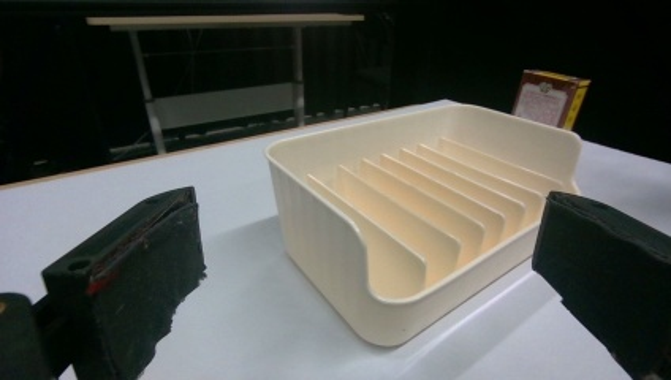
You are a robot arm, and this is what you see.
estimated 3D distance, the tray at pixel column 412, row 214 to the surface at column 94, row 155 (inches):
71.9
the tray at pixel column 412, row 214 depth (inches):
9.1
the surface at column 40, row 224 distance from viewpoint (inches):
12.5
